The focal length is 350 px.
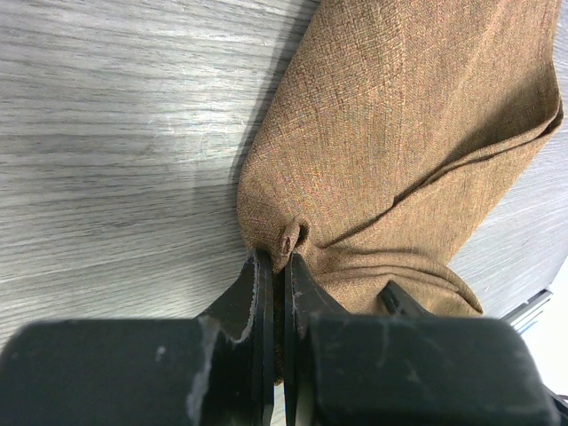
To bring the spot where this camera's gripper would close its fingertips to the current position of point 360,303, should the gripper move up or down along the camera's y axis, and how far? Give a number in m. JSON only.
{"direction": "down", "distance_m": 0.032}

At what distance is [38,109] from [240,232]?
85mm

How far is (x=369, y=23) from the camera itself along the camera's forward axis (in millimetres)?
137

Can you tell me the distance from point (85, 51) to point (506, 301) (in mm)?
583

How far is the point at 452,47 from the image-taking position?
175 millimetres

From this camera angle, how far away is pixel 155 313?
0.476 feet

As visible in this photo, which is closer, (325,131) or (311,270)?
(325,131)

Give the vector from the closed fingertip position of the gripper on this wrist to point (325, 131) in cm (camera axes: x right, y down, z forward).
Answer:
(2.1, -5.4, 0.2)

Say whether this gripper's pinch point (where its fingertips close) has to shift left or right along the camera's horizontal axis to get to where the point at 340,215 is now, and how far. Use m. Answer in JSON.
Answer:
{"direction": "right", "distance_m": 0.032}

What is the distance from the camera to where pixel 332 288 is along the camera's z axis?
181 millimetres

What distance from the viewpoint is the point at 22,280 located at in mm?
109

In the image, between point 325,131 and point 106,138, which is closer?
point 106,138

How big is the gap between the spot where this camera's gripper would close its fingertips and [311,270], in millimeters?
36

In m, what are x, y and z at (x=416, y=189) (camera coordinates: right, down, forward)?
(0.081, -0.016, 0.214)

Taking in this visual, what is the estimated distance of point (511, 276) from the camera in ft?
1.511

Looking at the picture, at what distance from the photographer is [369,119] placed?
0.161 m

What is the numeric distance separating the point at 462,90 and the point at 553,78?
9.6cm

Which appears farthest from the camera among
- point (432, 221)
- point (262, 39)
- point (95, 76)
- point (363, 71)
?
point (432, 221)

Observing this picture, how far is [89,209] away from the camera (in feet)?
0.367

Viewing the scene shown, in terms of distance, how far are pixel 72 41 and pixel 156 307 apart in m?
0.100

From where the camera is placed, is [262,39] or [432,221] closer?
[262,39]

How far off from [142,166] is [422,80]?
138 millimetres

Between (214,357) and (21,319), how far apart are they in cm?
11.2

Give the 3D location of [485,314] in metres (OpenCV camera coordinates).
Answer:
(0.269, 0.134, 0.464)

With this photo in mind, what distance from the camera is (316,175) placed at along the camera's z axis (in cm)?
16.1

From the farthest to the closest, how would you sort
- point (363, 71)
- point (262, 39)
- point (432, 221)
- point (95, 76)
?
point (432, 221)
point (363, 71)
point (262, 39)
point (95, 76)

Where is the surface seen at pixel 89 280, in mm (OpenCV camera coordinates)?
(-69, 23, 122)
